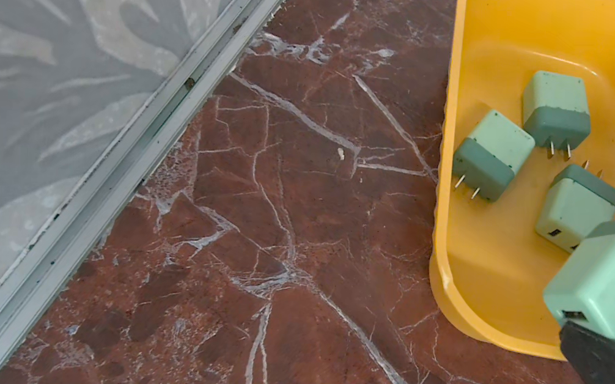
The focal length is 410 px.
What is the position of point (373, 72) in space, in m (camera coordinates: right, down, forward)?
(0.053, -0.084, 0.320)

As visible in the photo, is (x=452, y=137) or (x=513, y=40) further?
(x=513, y=40)

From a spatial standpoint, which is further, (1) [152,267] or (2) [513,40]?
(2) [513,40]

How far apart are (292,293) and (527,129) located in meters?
0.199

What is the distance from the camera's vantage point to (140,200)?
0.943 feet

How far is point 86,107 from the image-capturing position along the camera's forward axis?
328 mm

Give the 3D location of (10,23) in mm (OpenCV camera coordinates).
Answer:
(-151, -80, 267)

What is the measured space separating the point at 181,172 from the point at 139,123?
9.2 cm

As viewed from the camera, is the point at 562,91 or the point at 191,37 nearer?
the point at 562,91

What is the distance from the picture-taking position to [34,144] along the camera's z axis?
30.7cm

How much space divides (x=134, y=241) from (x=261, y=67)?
14.2cm

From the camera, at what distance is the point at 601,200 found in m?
0.237

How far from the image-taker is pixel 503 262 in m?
0.253

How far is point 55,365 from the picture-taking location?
0.251m

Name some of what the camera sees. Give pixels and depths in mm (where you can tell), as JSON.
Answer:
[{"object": "wall rail", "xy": [68, 230]}, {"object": "yellow plastic bin", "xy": [573, 2], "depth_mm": 276}]

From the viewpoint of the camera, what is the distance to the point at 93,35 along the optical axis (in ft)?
1.023

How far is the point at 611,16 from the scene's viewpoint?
0.892 feet

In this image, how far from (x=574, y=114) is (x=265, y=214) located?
0.224 meters
